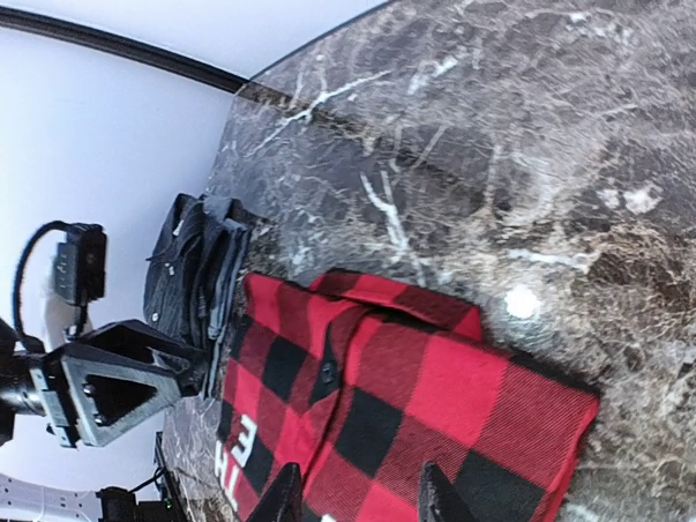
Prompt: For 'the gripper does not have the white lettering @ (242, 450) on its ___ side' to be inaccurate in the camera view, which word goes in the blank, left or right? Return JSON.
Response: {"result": "left"}

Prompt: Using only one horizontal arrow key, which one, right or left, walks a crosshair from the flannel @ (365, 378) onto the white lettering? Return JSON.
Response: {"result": "left"}

